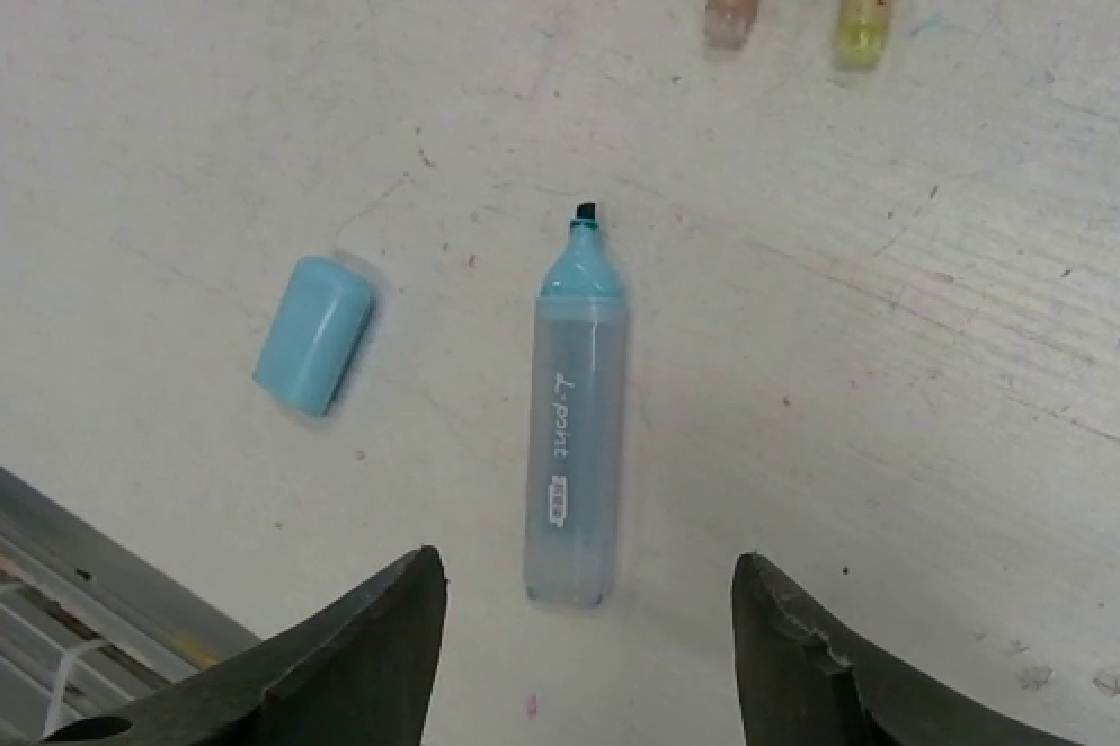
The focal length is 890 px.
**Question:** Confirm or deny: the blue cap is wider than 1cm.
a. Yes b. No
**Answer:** a.

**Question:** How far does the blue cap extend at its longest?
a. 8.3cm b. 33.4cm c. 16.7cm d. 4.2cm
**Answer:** d.

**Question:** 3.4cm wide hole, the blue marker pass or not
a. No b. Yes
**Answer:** b.

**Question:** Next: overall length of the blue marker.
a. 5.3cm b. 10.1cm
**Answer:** b.

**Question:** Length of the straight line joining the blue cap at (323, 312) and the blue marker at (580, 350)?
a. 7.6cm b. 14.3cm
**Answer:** a.

